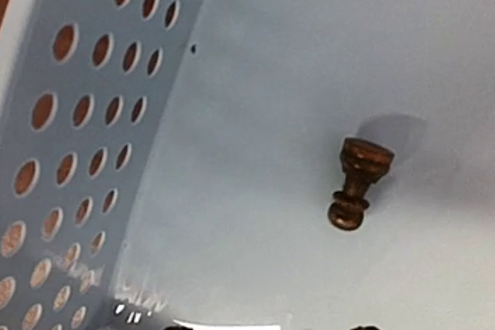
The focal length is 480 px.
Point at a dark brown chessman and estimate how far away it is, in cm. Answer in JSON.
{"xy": [365, 161], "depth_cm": 14.1}
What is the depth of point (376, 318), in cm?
14.9
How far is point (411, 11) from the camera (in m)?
0.147
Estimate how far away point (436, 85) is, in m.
0.146
